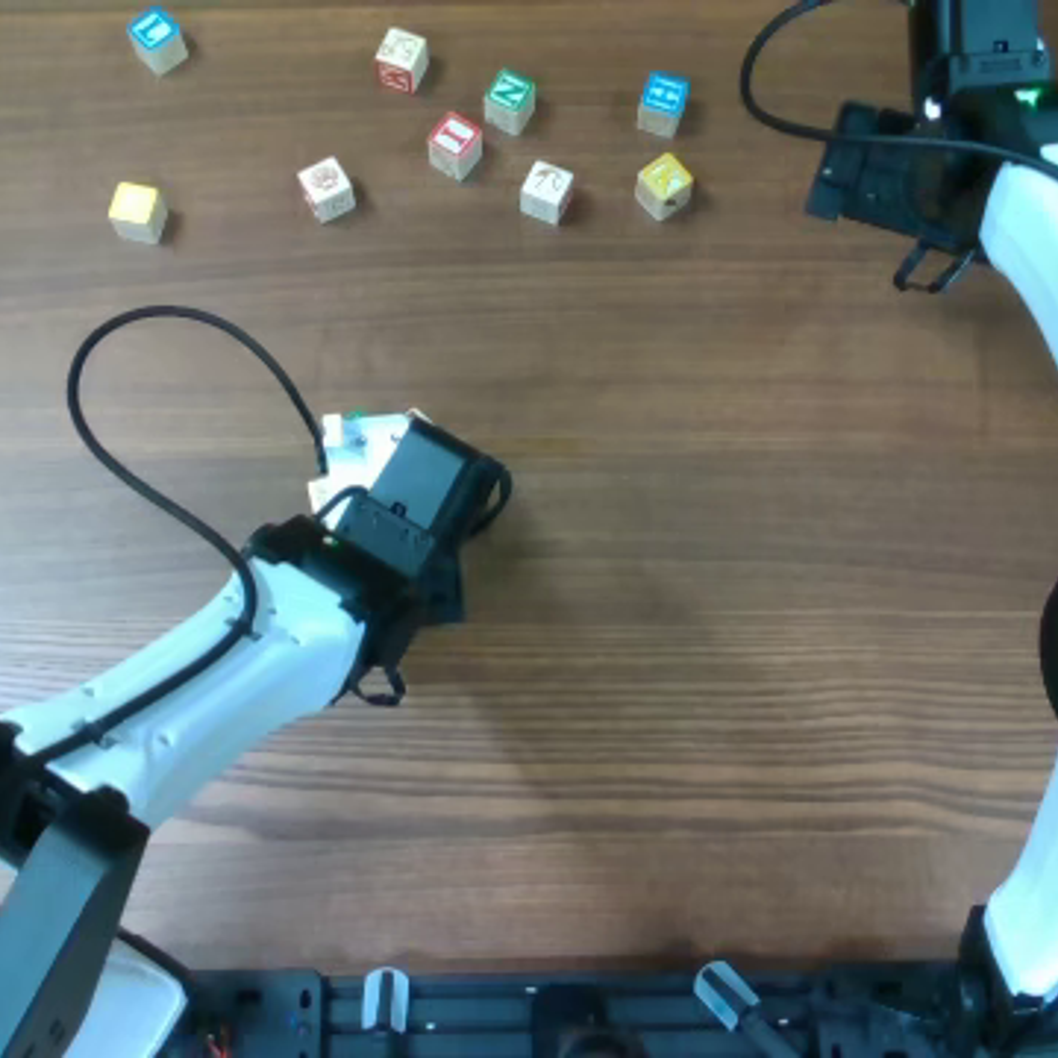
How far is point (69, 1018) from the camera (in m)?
0.465
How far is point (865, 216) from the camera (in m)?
0.793
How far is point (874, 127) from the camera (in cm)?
78.6
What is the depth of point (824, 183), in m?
0.820
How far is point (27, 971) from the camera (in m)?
0.431
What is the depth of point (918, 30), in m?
0.690
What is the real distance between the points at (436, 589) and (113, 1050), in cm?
31.0
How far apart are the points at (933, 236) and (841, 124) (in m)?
0.088
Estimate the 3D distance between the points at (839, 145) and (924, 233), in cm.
7.6
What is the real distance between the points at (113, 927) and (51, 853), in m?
0.042
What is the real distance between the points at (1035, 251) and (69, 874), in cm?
46.1
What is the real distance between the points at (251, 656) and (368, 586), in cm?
8.7
